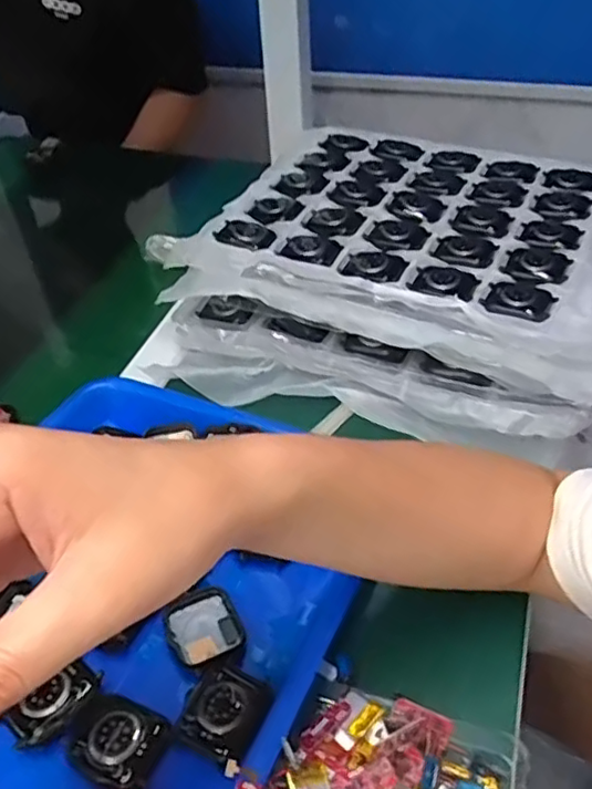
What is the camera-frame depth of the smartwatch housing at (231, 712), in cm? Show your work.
Edges: (246, 673), (203, 755)
Real span parallel to the image plane: about 4.5 cm
Span in pixels = sqrt((246 - 203)^2 + (755 - 673)^2) = 93 px
Focal length: about 660 px
Depth = focal length * real span / span in pixels = 660 * 4.5 / 93 = 31.9 cm
